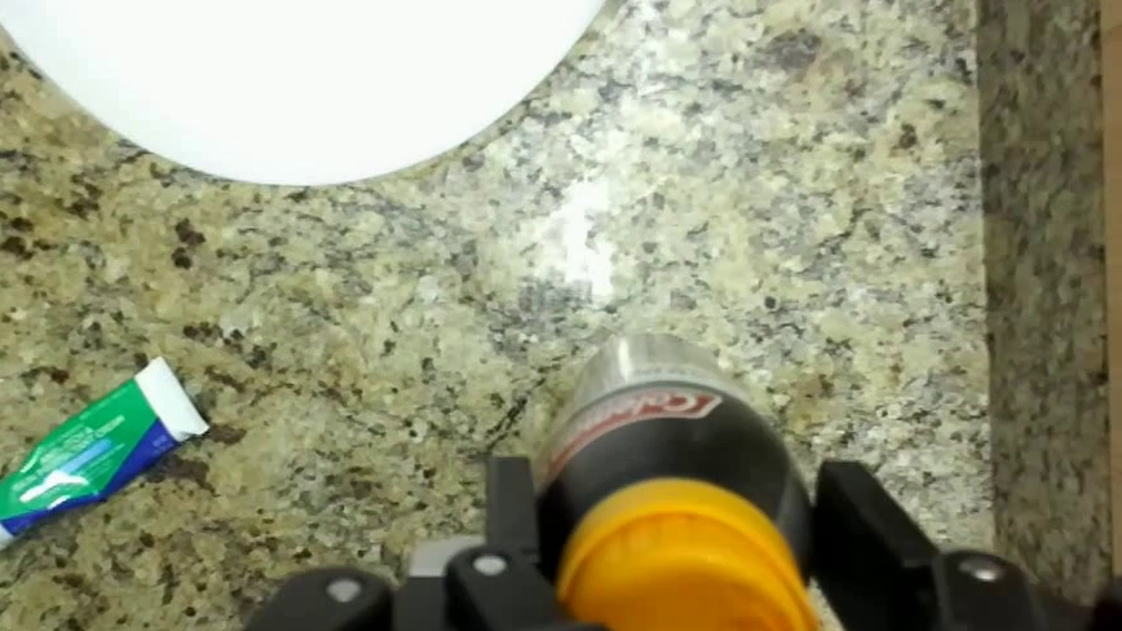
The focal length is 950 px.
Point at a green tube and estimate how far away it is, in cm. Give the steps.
Position in the image: (73, 466)
Edge pixels: (44, 440), (88, 505)
Span in pixels = sqrt((88 - 44)**2 + (505 - 440)**2) = 78 px
Real span ~ 3.3 cm
Distance = focal length * real span / span in pixels = 950 * 3.3 / 78 = 40.2 cm
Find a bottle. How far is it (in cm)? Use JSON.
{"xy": [668, 451], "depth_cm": 15.0}
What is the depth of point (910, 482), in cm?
41.4
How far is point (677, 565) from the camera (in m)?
0.126
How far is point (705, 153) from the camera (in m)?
0.399
